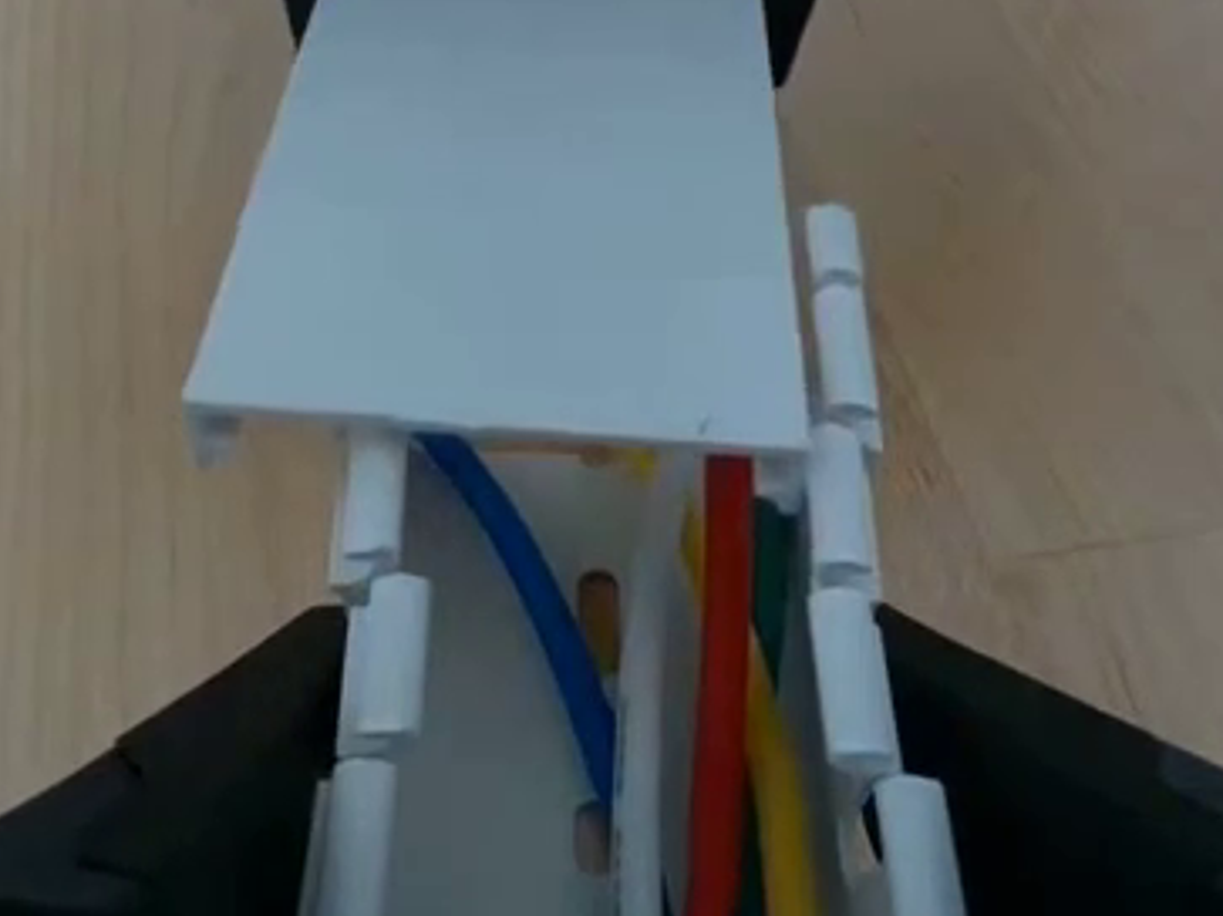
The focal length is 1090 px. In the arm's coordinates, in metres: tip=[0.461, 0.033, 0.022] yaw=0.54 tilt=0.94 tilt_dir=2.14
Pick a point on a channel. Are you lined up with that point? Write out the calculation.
Channel: pixel (375, 695)
Going straight down, the gripper lands at: (609, 713)
Offset right in the picture ≈ -0.019 m
Offset up in the picture ≈ -0.014 m
Picture right, in the arm's axes = (cos(yaw), sin(yaw)) = (cos(0.54), sin(0.54)) = (0.858, 0.514)
Picture up, in the arm's axes = (-sin(yaw), cos(yaw)) = (-0.514, 0.858)
Move = offset right · picture right + offset up · picture up = -0.019 · (0.858, 0.514) + (-0.014) · (-0.514, 0.858) = (-0.009, -0.022) m
Target = tip + move = (0.461, 0.033) + (-0.009, -0.022) = (0.452, 0.011) m
Distance to move = √((-0.009)² + (-0.022)²) = 0.024 m
Lined up (within 0.02 m)? 0.024 ≥ 0.02, so no
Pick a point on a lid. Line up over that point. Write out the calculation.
Lid: pixel (523, 186)
Going straight down, the gripper lands at: (609, 713)
Offset right in the picture ≈ -0.007 m
Offset up in the picture ≈ 0.035 m
Picture right, in the arm's axes = (cos(yaw), sin(yaw)) = (cos(0.54), sin(0.54)) = (0.858, 0.514)
Picture up, in the arm's axes = (-sin(yaw), cos(yaw)) = (-0.514, 0.858)
Move = offset right · picture right + offset up · picture up = -0.007 · (0.858, 0.514) + 0.035 · (-0.514, 0.858) = (-0.024, 0.026) m
Target = tip + move = (0.461, 0.033) + (-0.024, 0.026) = (0.437, 0.059) m
Distance to move = √((-0.024)² + 0.026²) = 0.035 m
Already lined up (within 0.02 m)? 0.035 ≥ 0.02, so no
